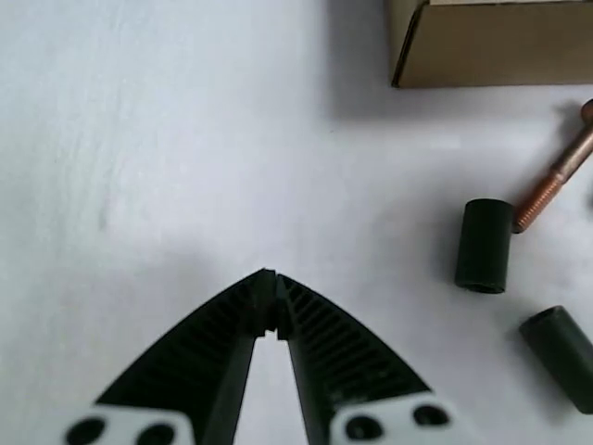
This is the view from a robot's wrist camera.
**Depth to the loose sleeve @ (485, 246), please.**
Roughly 0.156 m.

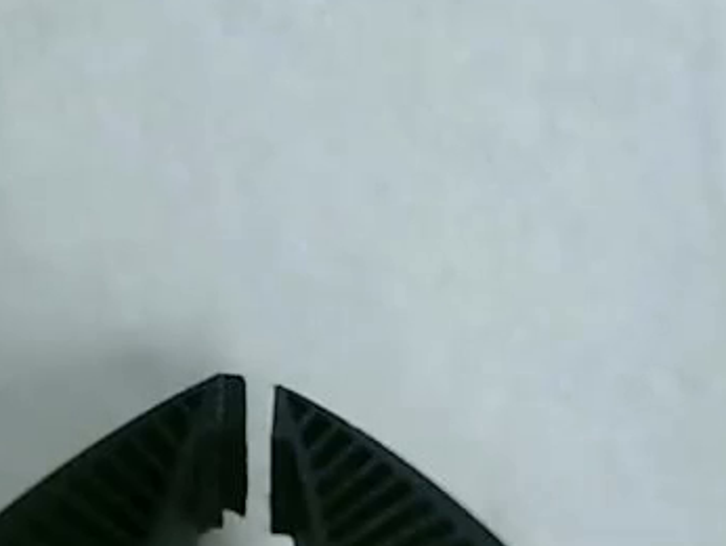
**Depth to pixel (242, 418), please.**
Roughly 0.127 m.

